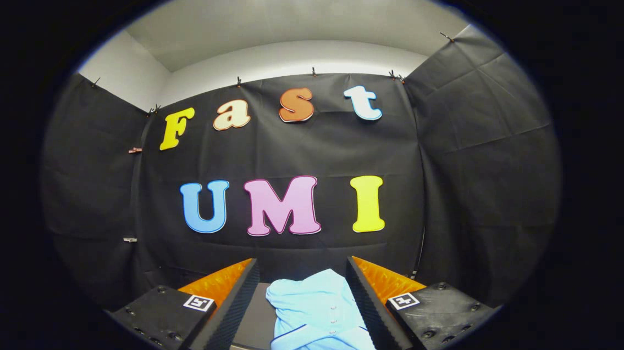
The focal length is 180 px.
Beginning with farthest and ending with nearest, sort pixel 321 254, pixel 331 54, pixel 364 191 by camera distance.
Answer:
pixel 331 54, pixel 364 191, pixel 321 254

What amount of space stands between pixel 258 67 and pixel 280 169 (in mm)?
1068

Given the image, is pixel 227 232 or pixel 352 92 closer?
pixel 227 232

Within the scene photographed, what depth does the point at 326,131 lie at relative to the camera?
0.91 meters

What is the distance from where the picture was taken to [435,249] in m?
0.66

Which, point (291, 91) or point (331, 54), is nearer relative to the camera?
point (291, 91)

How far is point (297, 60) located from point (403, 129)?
103.6 cm

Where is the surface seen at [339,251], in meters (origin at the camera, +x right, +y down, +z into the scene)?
(0.131, 0.404, 0.757)

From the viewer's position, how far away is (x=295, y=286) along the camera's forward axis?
35.2 centimetres

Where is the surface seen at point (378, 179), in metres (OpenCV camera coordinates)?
(0.326, 0.023, 0.842)

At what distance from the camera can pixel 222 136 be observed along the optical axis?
36.04 inches

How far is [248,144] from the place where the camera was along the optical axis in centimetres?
89.9

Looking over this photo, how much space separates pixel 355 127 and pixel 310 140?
0.26 m

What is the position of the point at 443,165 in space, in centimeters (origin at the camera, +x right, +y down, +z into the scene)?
(66.7, -6.7, 73.7)

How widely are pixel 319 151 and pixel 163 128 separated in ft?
3.82

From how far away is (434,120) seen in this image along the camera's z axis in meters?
0.80

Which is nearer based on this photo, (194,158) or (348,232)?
(348,232)

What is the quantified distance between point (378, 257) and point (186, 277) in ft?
3.65

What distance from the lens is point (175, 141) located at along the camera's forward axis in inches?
36.23

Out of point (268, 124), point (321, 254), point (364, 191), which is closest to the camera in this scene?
point (321, 254)

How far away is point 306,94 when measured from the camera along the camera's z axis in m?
0.97

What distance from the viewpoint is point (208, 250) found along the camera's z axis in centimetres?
76.0

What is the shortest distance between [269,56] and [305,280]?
1.77 meters
